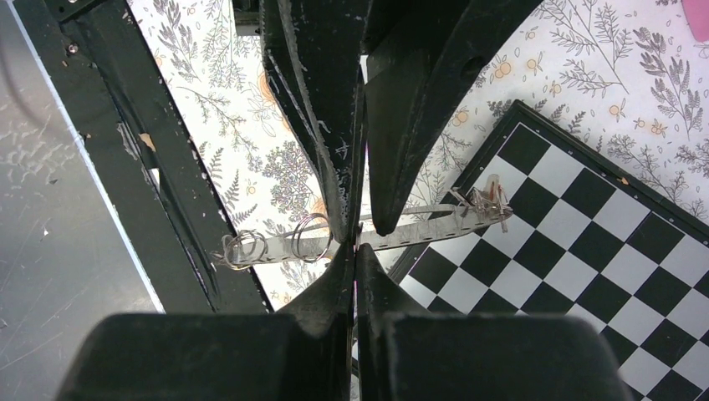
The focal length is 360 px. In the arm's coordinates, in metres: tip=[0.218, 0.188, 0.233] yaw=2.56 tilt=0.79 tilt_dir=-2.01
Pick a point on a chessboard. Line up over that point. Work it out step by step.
Chessboard: at (599, 258)
Spot straight below the gripper: (389, 202)
Error right in the image ≈ 0.196 m
Error up in the image ≈ -0.049 m
Image right, in the arm's axes = (cos(yaw), sin(yaw)) = (cos(2.56), sin(2.56)) = (-0.836, 0.549)
Image up, in the arm's axes = (-sin(yaw), cos(yaw)) = (-0.549, -0.836)
Move = error right * image right + error up * image up = 0.196 * (-0.836, 0.549) + (-0.049) * (-0.549, -0.836) = (-0.137, 0.149) m
Target = tip + move = (0.218, 0.188) + (-0.137, 0.149) = (0.081, 0.337) m
Distance to move = sqrt((-0.137)^2 + 0.149^2) = 0.202 m
Already lined up (within 0.02 m)? 0.202 >= 0.02, so no
